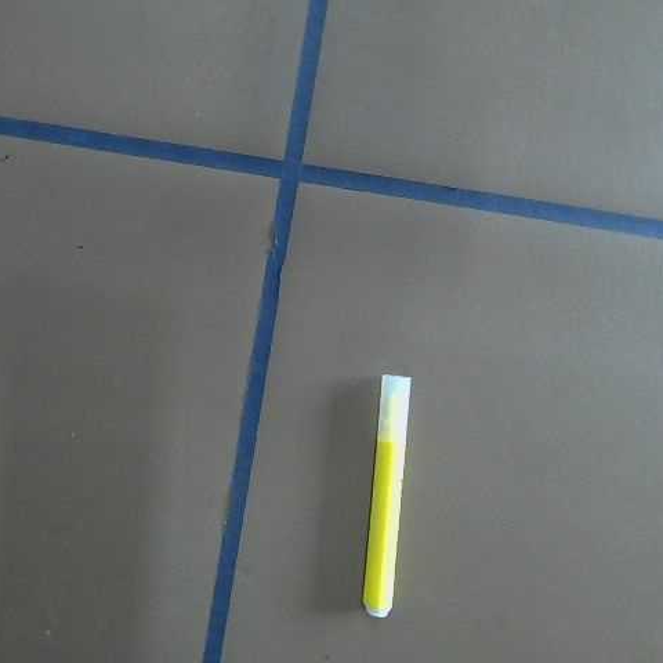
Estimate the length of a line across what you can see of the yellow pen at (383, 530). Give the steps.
Actual size ≈ 13.4 cm
Opposite edges: (376, 616), (396, 375)
Apparent size = √((396 - 376)² + (616 - 375)²) = 242 px
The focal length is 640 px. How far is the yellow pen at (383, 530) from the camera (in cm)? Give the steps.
Distance = focal length × actual size / apparent size = 640 × 13.4 / 242 = 35.4 cm
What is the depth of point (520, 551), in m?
0.36
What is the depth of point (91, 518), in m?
0.36
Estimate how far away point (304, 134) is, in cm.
35.7
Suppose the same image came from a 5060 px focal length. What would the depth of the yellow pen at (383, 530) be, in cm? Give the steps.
Distance = focal length × actual size / apparent size = 5060 × 13.4 / 242 = 280.2 cm
